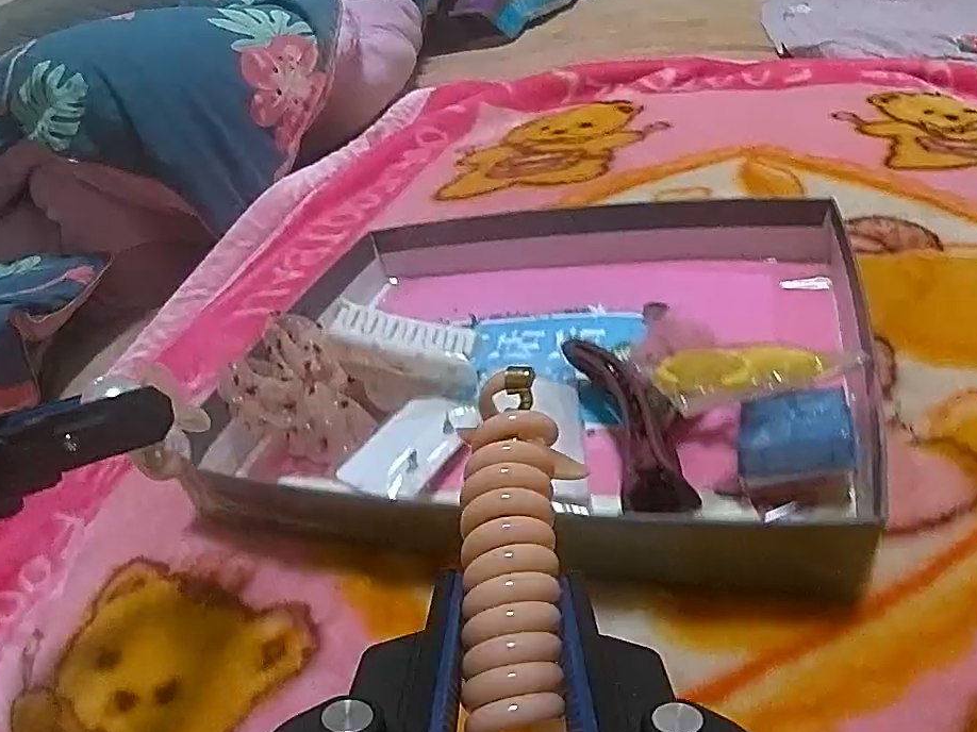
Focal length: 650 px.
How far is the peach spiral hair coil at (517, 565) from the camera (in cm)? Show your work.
Real span ≈ 1.8 cm
Edges: (459, 564), (560, 567)
Span in the image = √((560 − 459)² + (567 − 564)²) = 101 px
Distance = focal length × real span / span in the image = 650 × 1.8 / 101 = 11.6 cm
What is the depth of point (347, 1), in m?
0.941
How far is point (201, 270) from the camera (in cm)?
55.2
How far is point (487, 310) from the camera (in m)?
0.380
